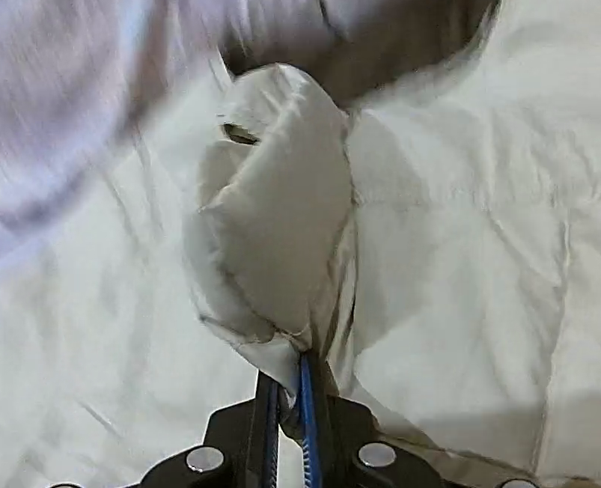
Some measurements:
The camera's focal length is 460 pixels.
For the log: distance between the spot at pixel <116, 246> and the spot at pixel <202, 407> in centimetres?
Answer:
approx 14.6 centimetres
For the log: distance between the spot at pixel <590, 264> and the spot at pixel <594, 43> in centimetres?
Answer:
approx 11.4 centimetres
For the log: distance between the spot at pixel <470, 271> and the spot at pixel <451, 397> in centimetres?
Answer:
approx 4.8 centimetres
